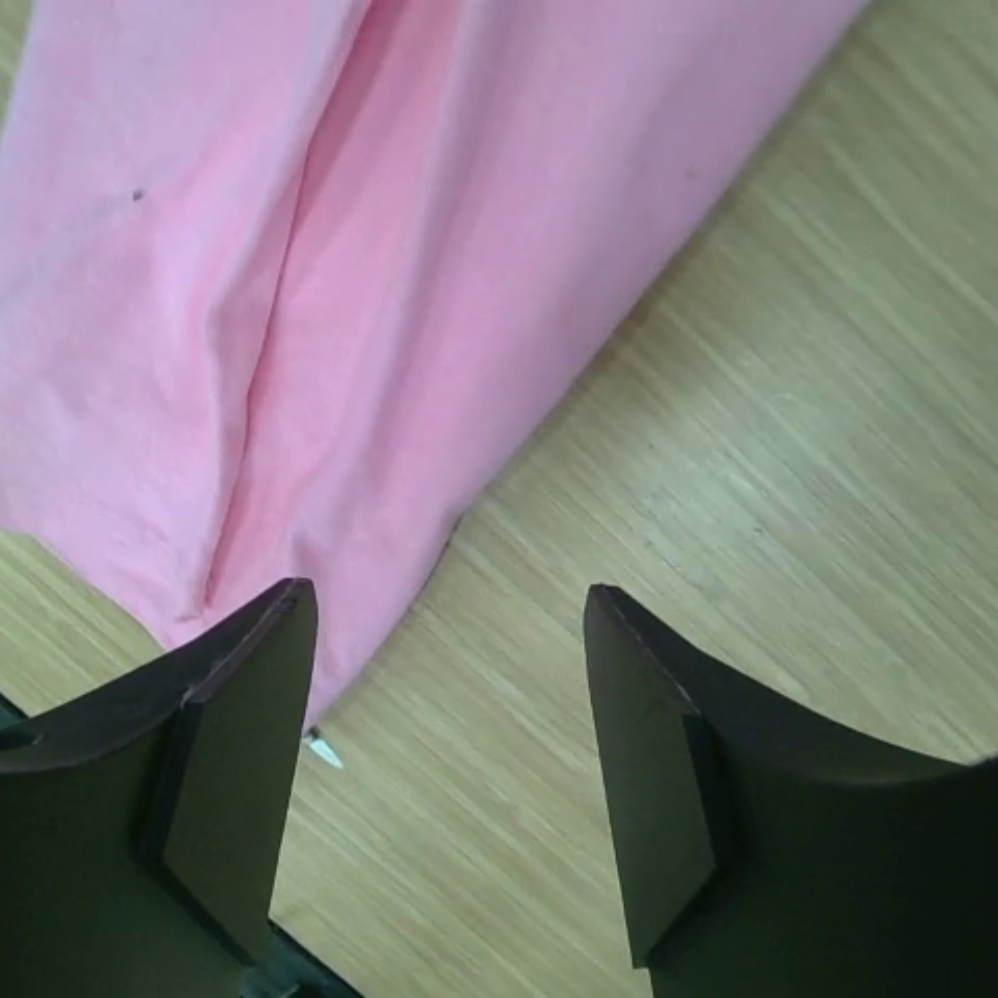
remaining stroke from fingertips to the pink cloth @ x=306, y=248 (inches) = 5.1
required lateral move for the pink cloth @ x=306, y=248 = left
